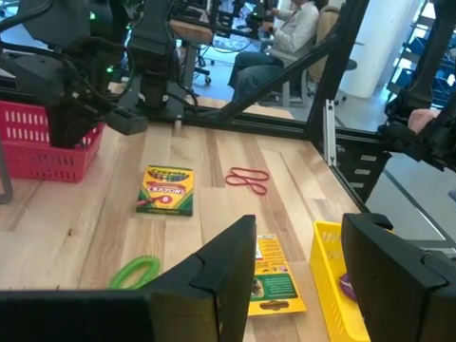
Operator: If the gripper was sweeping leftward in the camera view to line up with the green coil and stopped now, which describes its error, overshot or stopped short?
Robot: Stopped short
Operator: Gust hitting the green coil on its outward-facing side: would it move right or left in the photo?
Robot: Right
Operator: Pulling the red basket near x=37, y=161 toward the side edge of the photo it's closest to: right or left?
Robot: Left
